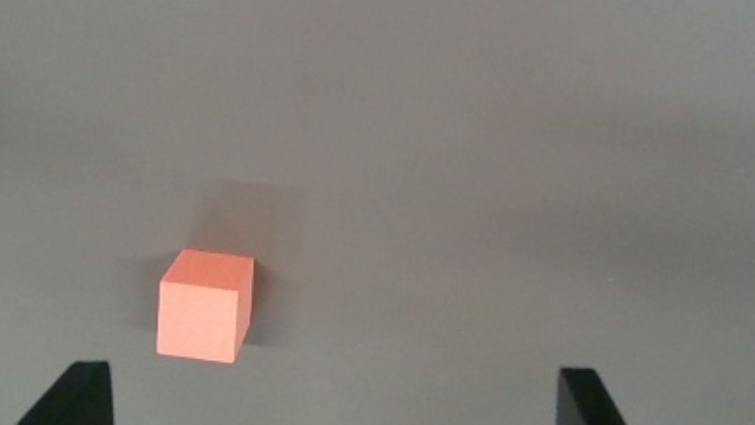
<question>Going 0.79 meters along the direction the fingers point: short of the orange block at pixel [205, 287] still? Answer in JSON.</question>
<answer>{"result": false}</answer>
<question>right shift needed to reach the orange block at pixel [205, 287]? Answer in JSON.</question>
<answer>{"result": false}</answer>
